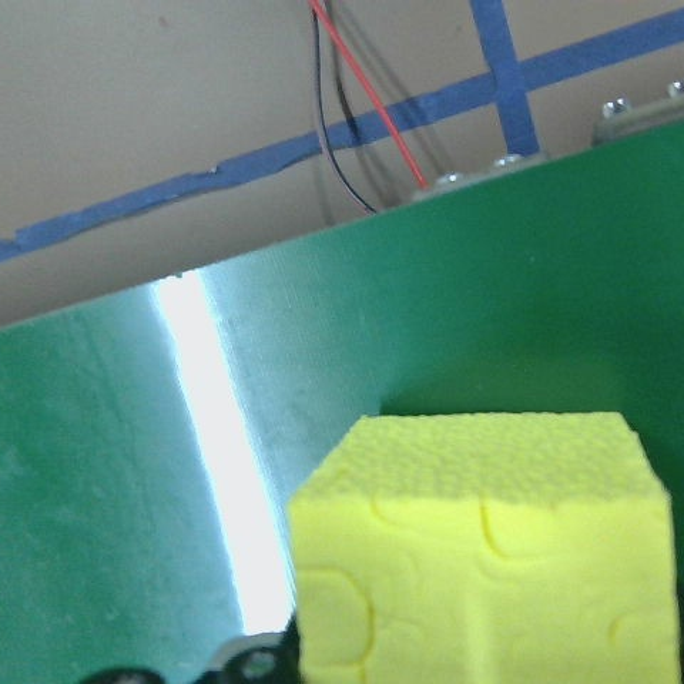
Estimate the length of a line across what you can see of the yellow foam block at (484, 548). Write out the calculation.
Physical size ≈ 6.0 cm
Edges: (292, 548), (671, 548)
Apparent size = 671 − 292 = 379 px
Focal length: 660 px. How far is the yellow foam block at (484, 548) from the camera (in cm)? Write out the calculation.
Depth = focal length × physical size ÷ apparent size = 660 × 6.0 ÷ 379 = 10.4 cm
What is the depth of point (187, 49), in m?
0.233
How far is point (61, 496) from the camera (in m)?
0.184
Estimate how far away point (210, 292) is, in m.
0.167
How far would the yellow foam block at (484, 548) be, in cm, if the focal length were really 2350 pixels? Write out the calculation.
Depth = focal length × physical size ÷ apparent size = 2350 × 6.0 ÷ 379 = 37.2 cm
